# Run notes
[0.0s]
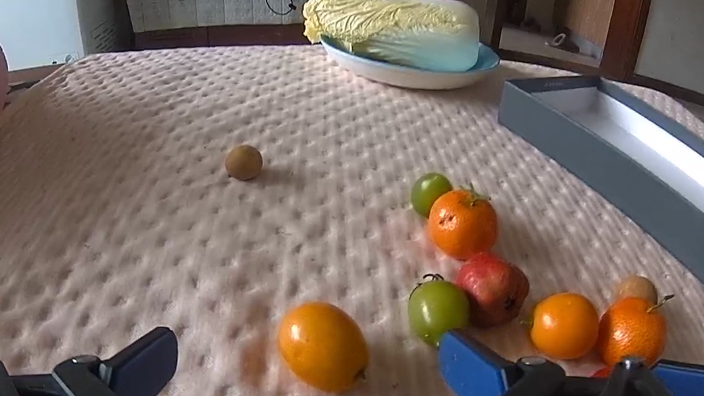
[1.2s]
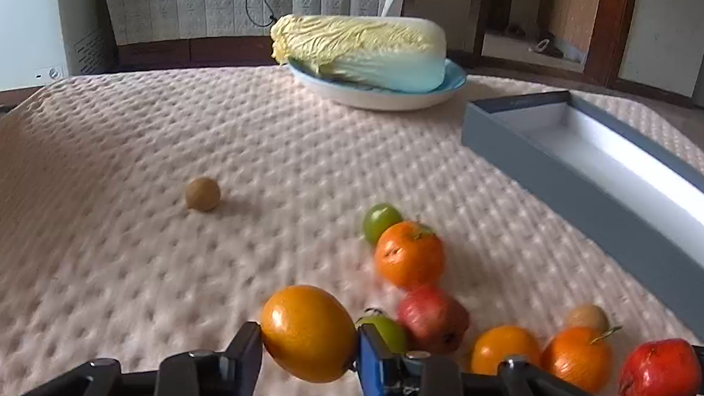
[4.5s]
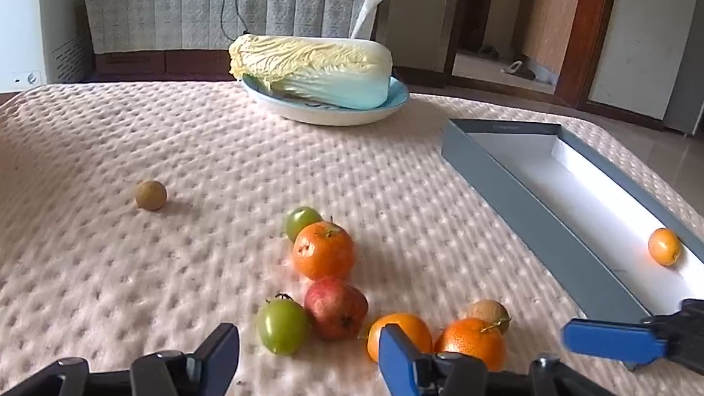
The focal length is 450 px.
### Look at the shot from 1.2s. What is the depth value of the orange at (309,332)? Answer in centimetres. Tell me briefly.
The orange at (309,332) sits about 13.7cm away.

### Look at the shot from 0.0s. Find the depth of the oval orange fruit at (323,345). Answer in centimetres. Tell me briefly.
It's roughly 15.9cm from the lens.

